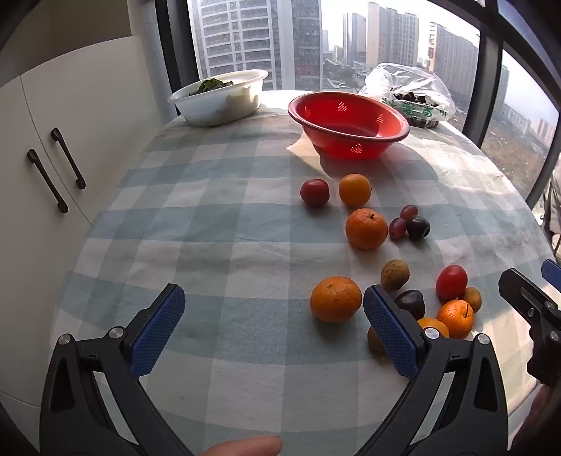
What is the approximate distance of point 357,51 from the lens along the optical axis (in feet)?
1.622

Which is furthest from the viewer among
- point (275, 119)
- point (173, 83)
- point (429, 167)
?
point (173, 83)

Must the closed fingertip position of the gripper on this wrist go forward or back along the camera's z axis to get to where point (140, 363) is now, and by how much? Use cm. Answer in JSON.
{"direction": "back", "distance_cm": 7.3}

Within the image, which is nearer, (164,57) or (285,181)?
(285,181)

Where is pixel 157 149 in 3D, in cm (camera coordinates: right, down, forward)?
(-23.1, -15.0, 36.8)

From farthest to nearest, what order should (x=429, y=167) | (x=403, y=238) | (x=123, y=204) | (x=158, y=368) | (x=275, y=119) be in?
(x=275, y=119) > (x=429, y=167) > (x=123, y=204) > (x=403, y=238) > (x=158, y=368)

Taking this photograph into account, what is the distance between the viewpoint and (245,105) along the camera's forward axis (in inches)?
15.52

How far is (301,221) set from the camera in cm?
22.1

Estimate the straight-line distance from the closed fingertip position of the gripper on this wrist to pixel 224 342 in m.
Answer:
0.068

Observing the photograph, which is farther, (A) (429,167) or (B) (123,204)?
(A) (429,167)

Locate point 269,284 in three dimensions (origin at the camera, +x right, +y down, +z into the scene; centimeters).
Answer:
(-0.3, 5.0, 17.8)

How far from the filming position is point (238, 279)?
182mm

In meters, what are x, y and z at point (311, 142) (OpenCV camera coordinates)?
(0.062, -0.138, 0.337)

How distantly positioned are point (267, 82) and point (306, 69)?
0.142 meters

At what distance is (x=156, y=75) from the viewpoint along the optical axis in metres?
0.462

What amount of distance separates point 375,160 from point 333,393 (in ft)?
0.996

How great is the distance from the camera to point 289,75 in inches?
23.30

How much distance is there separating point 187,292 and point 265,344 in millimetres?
82

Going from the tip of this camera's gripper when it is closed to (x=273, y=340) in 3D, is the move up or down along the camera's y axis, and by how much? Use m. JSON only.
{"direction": "down", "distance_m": 0.051}

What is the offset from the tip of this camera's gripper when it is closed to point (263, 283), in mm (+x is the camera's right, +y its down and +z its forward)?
(-9, 14, 48)

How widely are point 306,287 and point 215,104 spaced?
14.51 inches

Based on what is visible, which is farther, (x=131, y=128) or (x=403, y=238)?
(x=131, y=128)

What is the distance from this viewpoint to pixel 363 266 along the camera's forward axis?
0.596ft

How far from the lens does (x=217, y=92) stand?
13.24 inches

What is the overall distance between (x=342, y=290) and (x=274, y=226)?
0.331 feet

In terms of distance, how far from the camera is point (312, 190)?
22.3 centimetres

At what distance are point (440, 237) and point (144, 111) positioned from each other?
0.678m
